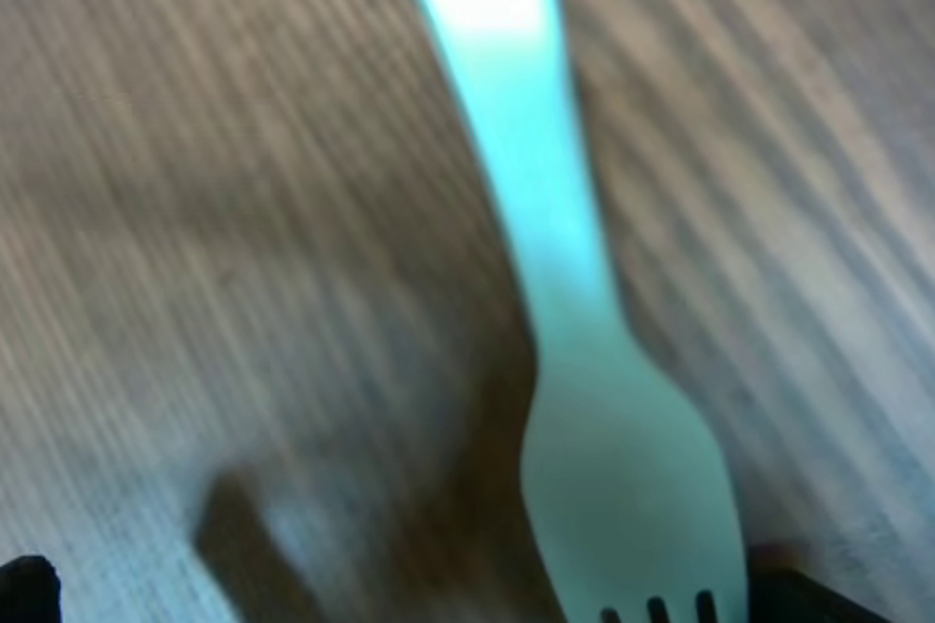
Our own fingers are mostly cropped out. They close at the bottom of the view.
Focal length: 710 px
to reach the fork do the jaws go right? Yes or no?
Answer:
Yes
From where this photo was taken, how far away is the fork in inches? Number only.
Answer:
4
